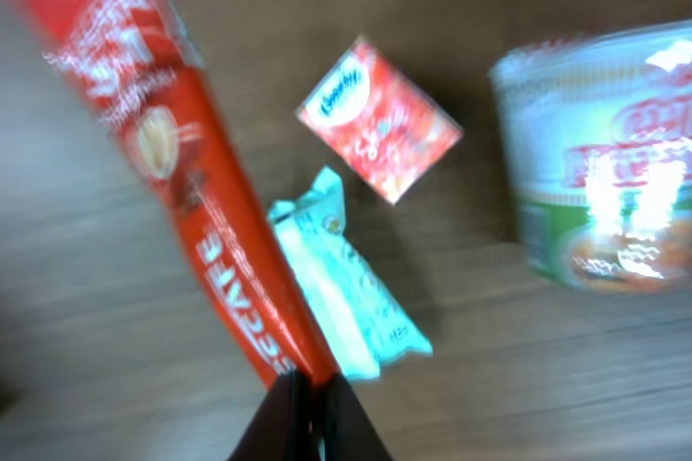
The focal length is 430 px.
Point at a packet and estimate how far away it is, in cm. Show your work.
Position in the image: (371, 334)
Opposite edges: (299, 198), (389, 363)
Apparent span = sqrt((389 - 299)**2 + (363 - 198)**2) = 188 px
Actual span ~ 11.3 cm
Depth = focal length * actual span / apparent span = 430 * 11.3 / 188 = 25.8 cm
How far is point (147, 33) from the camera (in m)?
0.080
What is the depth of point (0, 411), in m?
0.322
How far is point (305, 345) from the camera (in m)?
0.085
